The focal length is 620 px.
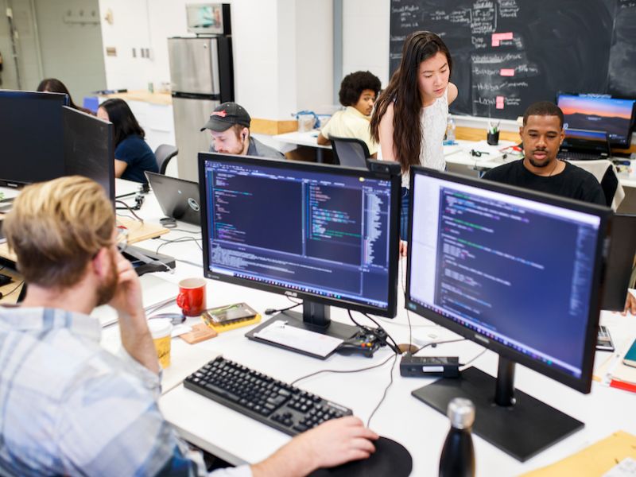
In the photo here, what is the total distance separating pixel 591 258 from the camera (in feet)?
3.52

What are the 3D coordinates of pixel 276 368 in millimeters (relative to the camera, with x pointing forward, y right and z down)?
(1541, -104, 325)

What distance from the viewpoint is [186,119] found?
579 centimetres

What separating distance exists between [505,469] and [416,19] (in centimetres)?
443

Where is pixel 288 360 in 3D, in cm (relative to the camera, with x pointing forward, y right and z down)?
(158, -7, 31)

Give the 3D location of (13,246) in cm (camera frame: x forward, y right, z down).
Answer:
(99, -49, 1)

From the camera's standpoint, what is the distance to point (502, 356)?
1.29 metres

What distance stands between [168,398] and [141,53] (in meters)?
5.96

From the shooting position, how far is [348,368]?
1541mm

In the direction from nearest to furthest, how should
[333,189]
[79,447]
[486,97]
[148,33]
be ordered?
[79,447] → [333,189] → [486,97] → [148,33]

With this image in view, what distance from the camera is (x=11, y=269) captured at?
259cm

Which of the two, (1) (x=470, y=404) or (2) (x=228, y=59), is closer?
(1) (x=470, y=404)

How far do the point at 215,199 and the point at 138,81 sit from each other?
5751 millimetres

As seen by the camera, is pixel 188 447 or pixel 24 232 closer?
pixel 24 232

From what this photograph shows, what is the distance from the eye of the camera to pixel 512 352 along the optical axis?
126cm

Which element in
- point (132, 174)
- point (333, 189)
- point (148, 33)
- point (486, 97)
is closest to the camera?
point (333, 189)

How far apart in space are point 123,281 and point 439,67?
79.4 inches

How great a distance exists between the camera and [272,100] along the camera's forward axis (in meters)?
5.32

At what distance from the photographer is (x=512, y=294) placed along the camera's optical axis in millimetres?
1233

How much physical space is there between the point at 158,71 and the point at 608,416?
6.20 meters

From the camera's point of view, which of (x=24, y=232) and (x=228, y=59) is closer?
(x=24, y=232)

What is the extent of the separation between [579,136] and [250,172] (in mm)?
3226

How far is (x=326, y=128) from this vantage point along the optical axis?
4.57 metres
